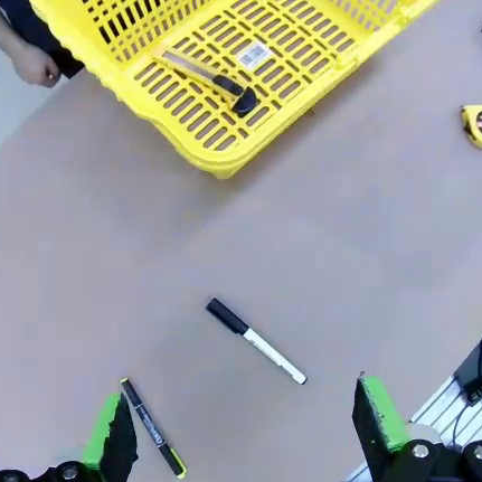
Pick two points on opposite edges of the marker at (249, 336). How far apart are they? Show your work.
Real size ≈ 14.0 cm
Opposite edges: (209, 302), (304, 383)
Size in pixels = √((304 − 209)² + (383 − 302)²) = 125 px
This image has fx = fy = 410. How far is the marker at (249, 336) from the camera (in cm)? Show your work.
Distance = focal length × real size ÷ size in pixels = 410 × 14.0 ÷ 125 = 45.9 cm
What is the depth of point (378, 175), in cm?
44.2
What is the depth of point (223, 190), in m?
0.445
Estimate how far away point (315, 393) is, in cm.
43.5
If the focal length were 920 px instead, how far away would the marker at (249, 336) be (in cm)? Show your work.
Distance = focal length × real size ÷ size in pixels = 920 × 14.0 ÷ 125 = 103.0 cm
